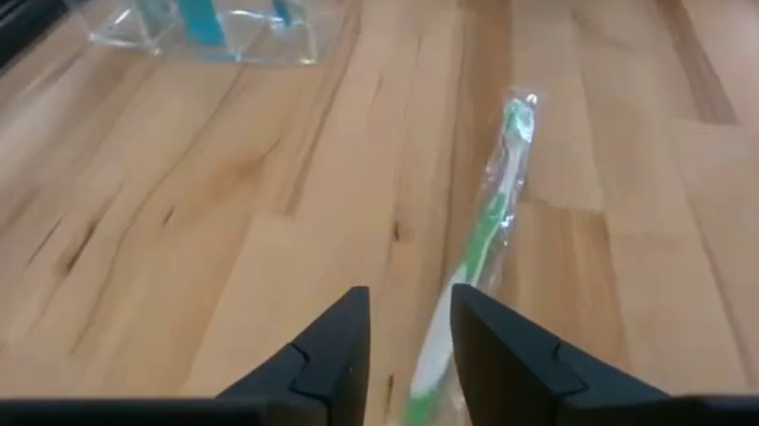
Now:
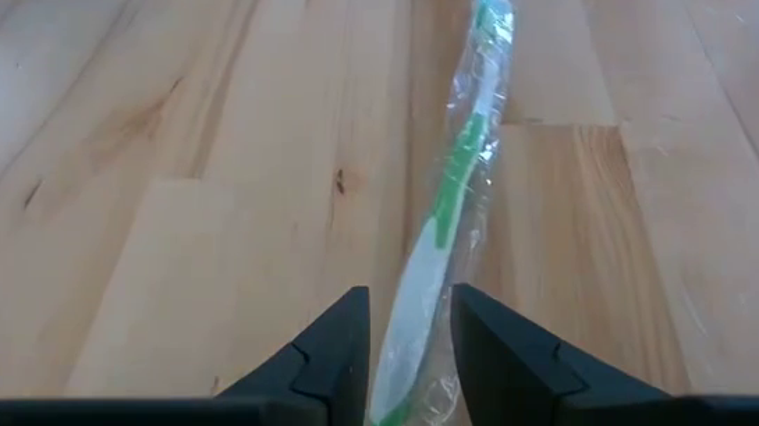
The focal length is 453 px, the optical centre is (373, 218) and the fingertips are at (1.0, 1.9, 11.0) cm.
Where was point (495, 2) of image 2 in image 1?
[521, 111]
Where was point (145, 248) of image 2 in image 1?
[251, 264]
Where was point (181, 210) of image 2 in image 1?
[278, 239]
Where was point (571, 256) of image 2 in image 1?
[561, 304]
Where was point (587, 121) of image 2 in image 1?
[582, 207]
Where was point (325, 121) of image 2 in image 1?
[387, 186]
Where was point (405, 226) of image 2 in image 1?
[442, 270]
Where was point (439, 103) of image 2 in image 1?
[473, 182]
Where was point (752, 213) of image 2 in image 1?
[696, 285]
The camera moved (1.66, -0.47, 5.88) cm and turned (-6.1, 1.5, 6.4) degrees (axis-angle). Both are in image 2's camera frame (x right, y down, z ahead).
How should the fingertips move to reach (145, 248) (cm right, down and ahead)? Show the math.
In image 1: (251, 264)
Lens distortion: small
Without the rotation = (251, 264) rotated by (6.1, -1.5, -6.4) degrees = (242, 230)
Parallax in x = 242 − 145 = 97 px
Pixels from centre = 242 − 373 = -131 px
Depth = (focal length × move right − pixels from centre × move ahead) / parallax = (453 × 1.66 − (-131) × 5.88) / 97 = (751.98 − (-770.28)) / 97 = 1522.26 / 97 = 15.7 cm
Right of the camera = (x − centre x) × depth / focal length = (145 − 373) × 15.7 / 453 = -7.9 cm
Down from the camera = (y − centre y) × depth / focal length = (248 − 218) × 15.7 / 453 = 1.0 cm
From the fingertips = (right, down, depth) − fingertips = (-7.9, 1.0, 15.7) − (1.0, 1.9, 11.0) = (-8.9, -0.9, 4.7) cm
If I closed now, would that point be between the fingertips? no
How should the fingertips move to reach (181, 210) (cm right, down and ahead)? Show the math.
In image 1: (278, 239)
Lens distortion: small
Without the rotation = (278, 239) rotated by (6.1, -1.5, -6.4) degrees = (266, 202)
Parallax in x = 266 − 181 = 85 px
Pixels from centre = 266 − 373 = -107 px
Depth = (focal length × move right − pixels from centre × move ahead) / parallax = (453 × 1.66 − (-107) × 5.88) / 85 = (751.98 − (-629.16)) / 85 = 1381.14 / 85 = 16.2 cm
Right of the camera = (x − centre x) × depth / focal length = (181 − 373) × 16.2 / 453 = -6.9 cm
Down from the camera = (y − centre y) × depth / focal length = (210 − 218) × 16.2 / 453 = -0.3 cm
From the fingertips = (right, down, depth) − fingertips = (-6.9, -0.3, 16.2) − (1.0, 1.9, 11.0) = (-7.9, -2.2, 5.2) cm
If I closed now, would that point be between the fingertips? no
